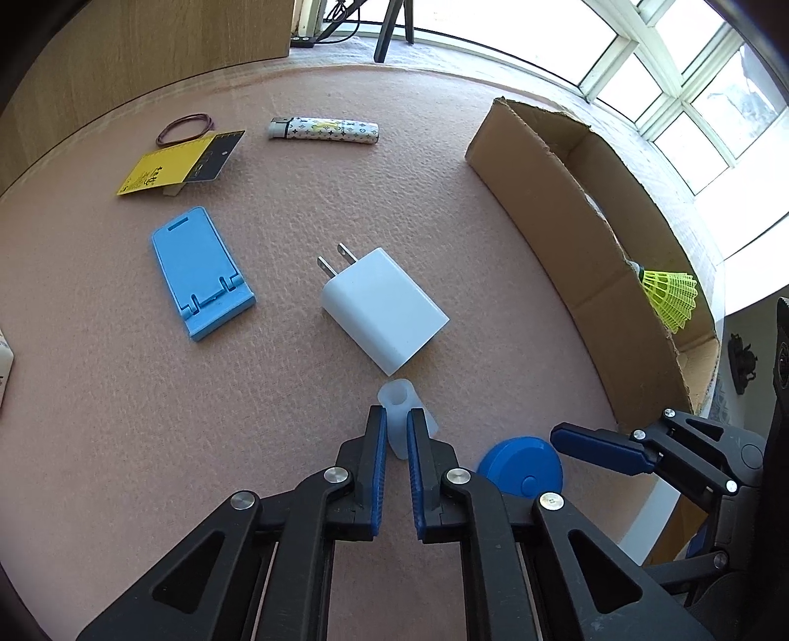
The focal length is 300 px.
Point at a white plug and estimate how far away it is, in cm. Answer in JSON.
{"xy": [374, 299], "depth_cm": 12.4}
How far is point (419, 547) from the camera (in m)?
0.113
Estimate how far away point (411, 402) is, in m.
0.126
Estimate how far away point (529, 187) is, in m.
0.173
